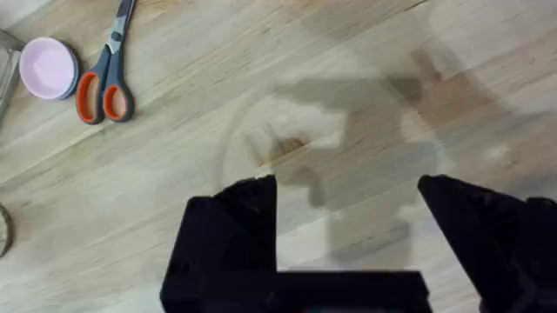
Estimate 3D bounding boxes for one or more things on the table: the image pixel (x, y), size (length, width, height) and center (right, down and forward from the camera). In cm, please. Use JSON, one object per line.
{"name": "pink round lid", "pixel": [47, 66], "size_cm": [7.8, 7.5, 1.5], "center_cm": [-30.5, -11.7, 42.4]}

